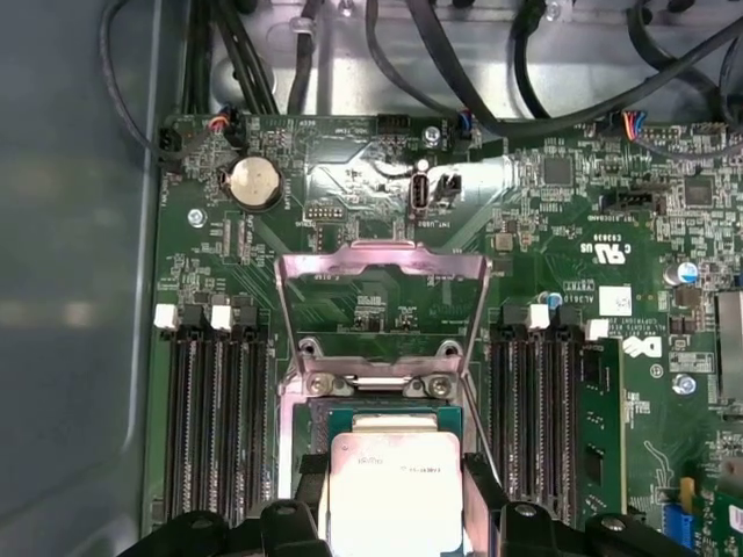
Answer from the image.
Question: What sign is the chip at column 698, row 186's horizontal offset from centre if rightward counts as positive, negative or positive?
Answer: Positive.

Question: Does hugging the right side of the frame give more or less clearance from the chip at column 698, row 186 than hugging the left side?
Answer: Less.

